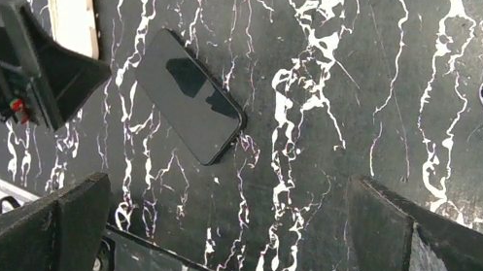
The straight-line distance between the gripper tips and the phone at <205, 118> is 28.5 centimeters.
